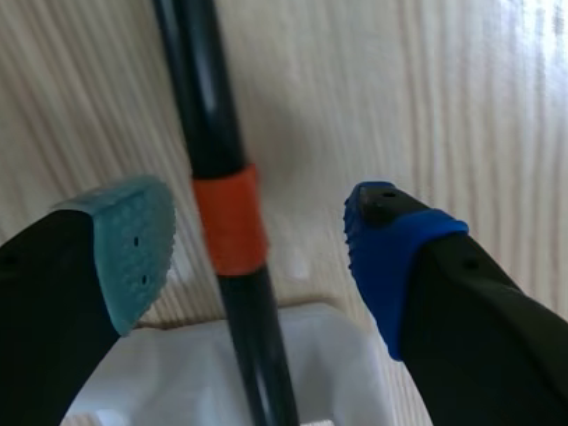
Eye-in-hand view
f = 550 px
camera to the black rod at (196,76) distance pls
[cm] about 9.8 centimetres
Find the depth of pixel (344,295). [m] about 0.152 metres
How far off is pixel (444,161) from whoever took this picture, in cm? about 13.1 centimetres
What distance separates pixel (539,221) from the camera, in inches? about 5.5 inches
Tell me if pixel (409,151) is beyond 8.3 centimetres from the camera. yes
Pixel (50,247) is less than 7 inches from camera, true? yes
